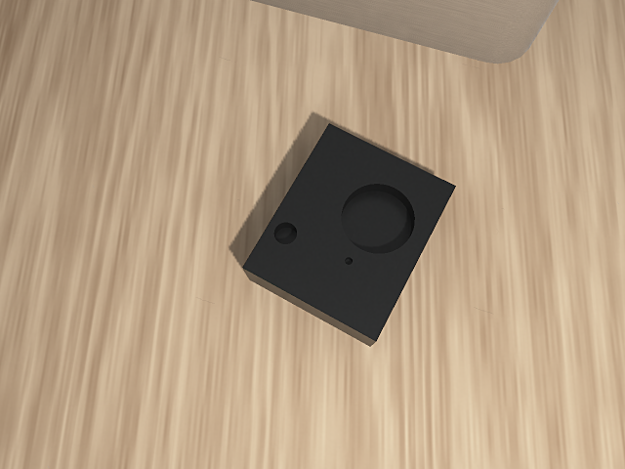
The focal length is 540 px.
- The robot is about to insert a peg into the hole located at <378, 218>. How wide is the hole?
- 1.8 in.
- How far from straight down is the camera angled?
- 16°.
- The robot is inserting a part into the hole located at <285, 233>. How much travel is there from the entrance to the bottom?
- 0.4 in.
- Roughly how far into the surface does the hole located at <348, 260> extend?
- 0.2 in.
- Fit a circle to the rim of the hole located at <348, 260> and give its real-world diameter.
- 0.2 in.
